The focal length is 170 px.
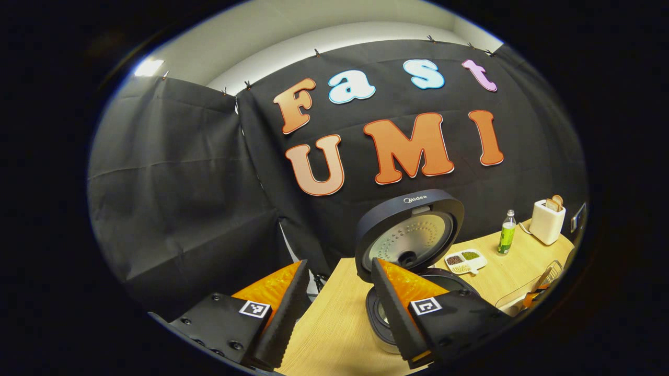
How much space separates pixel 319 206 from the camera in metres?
0.93

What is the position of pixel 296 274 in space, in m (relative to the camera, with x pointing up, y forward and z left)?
(-0.074, 0.108, 0.030)

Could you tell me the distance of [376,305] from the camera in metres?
0.27

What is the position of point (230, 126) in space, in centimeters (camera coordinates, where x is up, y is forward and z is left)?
(45.1, 83.5, 67.2)

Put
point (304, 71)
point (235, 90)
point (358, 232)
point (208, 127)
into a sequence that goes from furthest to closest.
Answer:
point (235, 90) → point (304, 71) → point (208, 127) → point (358, 232)

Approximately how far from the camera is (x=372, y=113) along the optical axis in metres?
0.68

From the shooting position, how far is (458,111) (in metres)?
0.53

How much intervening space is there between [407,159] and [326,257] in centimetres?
90.2

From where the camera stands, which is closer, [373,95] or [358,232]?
[358,232]

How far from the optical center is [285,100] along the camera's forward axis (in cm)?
82.6

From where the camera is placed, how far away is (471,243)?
1.856 ft

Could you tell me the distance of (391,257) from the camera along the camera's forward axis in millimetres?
323

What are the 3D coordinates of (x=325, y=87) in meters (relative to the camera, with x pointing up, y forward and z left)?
(0.626, 0.747, 0.058)

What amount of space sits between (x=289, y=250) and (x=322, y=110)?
1.04 meters

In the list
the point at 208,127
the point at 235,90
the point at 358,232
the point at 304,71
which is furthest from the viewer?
the point at 235,90

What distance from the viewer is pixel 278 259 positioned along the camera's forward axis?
93.1 cm

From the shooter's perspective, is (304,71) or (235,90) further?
(235,90)

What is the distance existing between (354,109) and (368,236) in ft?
2.29

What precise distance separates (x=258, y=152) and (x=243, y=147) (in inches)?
4.57

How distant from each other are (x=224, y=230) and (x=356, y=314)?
66.5 cm

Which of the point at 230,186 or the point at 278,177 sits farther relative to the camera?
the point at 278,177

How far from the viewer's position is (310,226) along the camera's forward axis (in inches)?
40.88

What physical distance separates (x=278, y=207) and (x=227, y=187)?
382 mm
